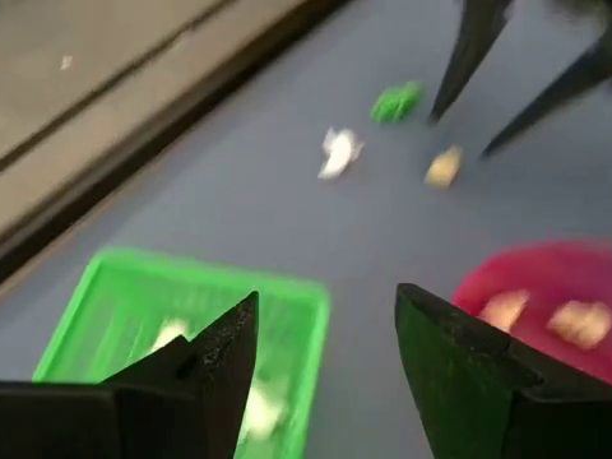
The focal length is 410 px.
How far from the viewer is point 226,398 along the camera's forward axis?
73 millimetres

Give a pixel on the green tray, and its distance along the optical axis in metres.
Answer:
[144,318], 0.220 metres

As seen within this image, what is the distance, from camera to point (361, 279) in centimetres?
24.1

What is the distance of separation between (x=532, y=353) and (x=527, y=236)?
203 millimetres

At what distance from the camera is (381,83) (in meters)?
0.320

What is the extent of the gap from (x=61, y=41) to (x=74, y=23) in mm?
128

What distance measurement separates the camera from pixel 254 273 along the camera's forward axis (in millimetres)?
246

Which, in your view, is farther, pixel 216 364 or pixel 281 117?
pixel 281 117

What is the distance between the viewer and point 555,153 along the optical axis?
0.915 feet

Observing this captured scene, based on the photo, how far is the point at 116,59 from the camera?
165.8cm

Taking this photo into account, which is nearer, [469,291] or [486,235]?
[469,291]

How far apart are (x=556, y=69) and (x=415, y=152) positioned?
5.29 inches

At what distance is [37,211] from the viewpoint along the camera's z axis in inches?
10.17

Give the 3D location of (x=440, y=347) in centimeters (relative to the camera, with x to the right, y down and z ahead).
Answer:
(2.6, 2.3, 8.1)

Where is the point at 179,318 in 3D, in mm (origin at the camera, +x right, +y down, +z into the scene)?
(-69, 48, 221)

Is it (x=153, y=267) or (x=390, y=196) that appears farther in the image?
(x=390, y=196)

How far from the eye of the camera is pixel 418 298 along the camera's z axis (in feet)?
0.314

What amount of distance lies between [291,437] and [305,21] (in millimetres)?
320
